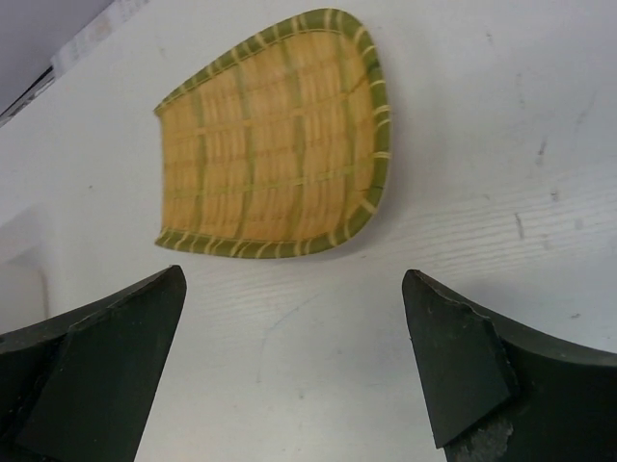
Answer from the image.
fan-shaped woven tray (x, y) = (275, 144)
